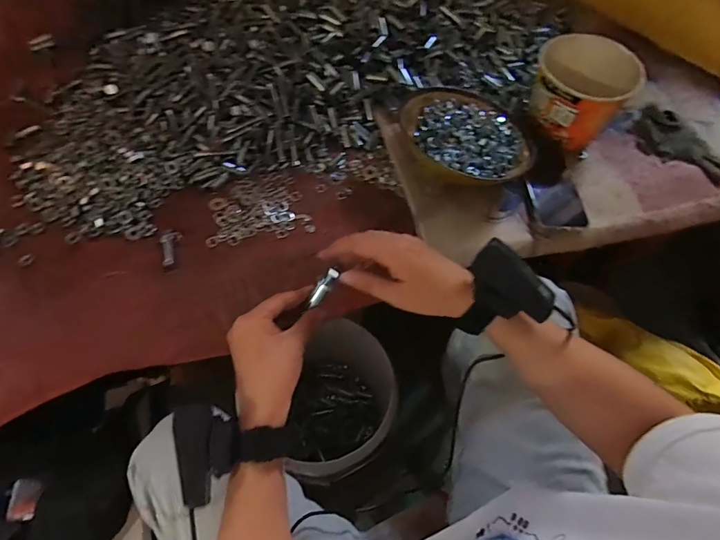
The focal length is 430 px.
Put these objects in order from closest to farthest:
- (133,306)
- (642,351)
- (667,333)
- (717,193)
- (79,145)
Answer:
(133,306) < (79,145) < (717,193) < (642,351) < (667,333)

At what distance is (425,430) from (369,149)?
57.6cm

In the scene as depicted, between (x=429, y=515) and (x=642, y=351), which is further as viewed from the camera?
(x=642, y=351)

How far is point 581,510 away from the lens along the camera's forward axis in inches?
12.43

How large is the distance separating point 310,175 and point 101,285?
0.30 metres

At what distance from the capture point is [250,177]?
0.61 meters

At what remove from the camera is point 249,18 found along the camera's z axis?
0.66 meters

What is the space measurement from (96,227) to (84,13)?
1.195 ft

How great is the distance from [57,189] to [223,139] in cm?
21.8

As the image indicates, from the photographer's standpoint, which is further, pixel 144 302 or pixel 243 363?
pixel 144 302

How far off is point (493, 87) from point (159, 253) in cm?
58.1

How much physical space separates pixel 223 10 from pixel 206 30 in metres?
0.06

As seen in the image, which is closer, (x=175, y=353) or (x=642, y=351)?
(x=175, y=353)

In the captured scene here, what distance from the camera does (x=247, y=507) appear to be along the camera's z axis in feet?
1.03

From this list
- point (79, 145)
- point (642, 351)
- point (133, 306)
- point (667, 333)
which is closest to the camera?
point (133, 306)

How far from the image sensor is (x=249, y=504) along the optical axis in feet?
1.04

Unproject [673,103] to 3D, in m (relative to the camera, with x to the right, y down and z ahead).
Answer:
(0.544, -0.290, 0.740)

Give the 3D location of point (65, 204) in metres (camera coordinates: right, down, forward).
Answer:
(-0.375, -0.083, 0.542)

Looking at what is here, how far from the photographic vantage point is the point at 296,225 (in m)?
0.56

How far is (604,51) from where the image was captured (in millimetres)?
616

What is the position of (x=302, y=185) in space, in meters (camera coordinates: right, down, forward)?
(-0.081, -0.120, 0.607)

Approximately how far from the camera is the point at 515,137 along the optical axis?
603 mm

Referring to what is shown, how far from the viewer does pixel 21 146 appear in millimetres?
583
